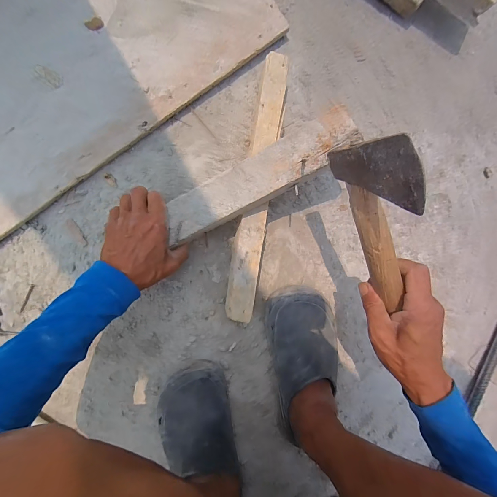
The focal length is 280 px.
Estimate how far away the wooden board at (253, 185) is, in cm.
35.4
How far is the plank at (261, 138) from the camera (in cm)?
39.5
